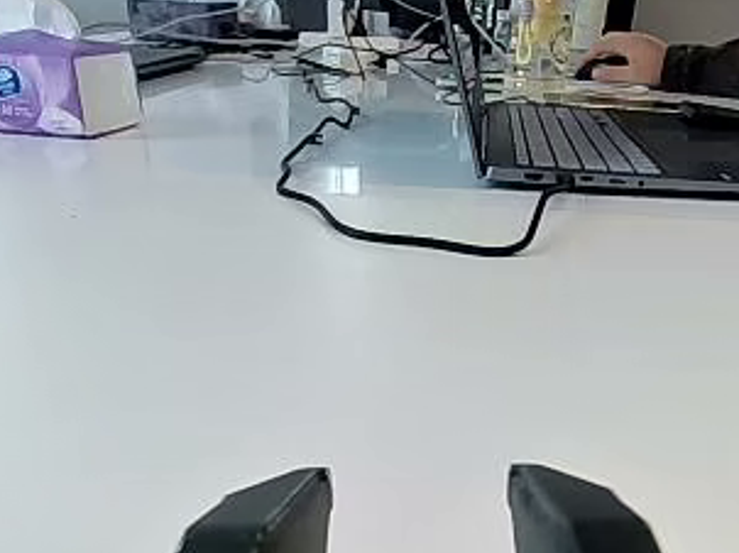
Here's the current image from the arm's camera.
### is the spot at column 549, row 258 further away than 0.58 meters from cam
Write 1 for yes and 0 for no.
0

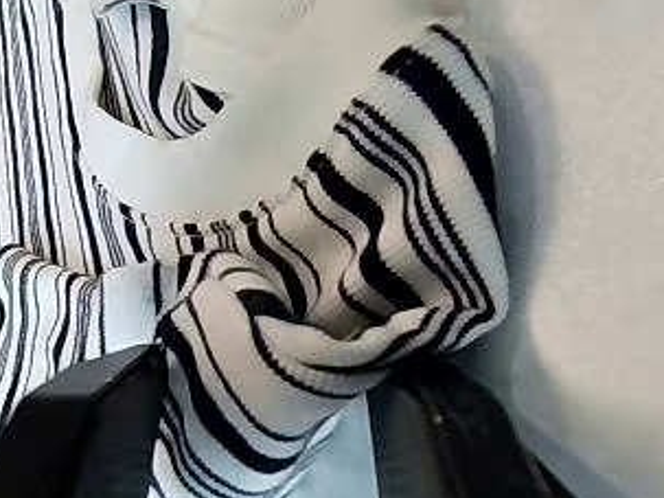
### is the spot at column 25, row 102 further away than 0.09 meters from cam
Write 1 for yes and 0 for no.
1

